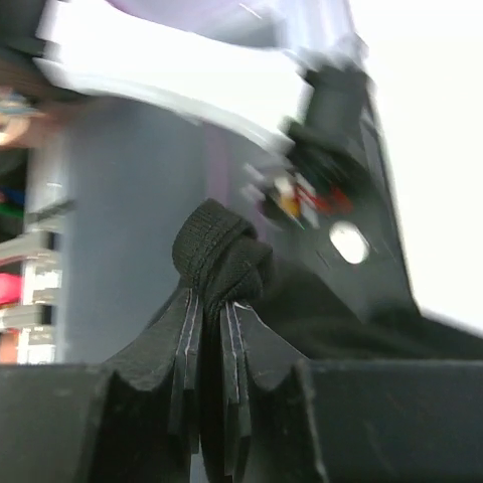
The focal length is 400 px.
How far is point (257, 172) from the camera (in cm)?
48.4
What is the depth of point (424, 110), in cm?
39.7
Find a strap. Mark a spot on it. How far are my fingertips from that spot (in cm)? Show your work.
Where the fingertips would meet: at (206, 290), depth ≈ 14.9 cm
Strap: at (221, 261), depth ≈ 12.1 cm
Ahead = object depth − fingertip depth = 12.1 − 14.9 = -2.8 cm
Right of the fingertips ≈ 0.5 cm
Down from the fingertips ≈ -1.2 cm
Distance = √(ahead² + right² + down²) = √((-2.8)² + 0.5² + (-1.2)²) = 3.1 cm
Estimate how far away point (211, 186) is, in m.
0.516
